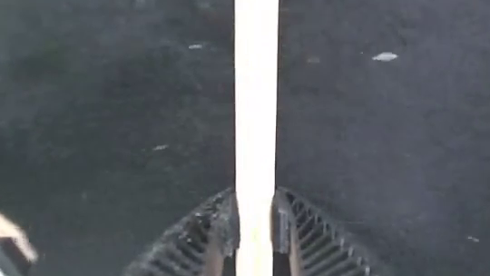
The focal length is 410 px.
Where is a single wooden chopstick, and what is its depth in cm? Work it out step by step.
Location: (255, 73)
Edges: (235, 155), (275, 155)
Span in the image = 275 - 235 = 40 px
True span ≈ 1.2 cm
Distance from the camera = focal length · true span / span in the image = 410 · 1.2 / 40 = 12.3 cm
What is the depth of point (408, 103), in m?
0.12
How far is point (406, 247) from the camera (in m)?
0.13
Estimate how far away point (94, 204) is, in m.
0.13
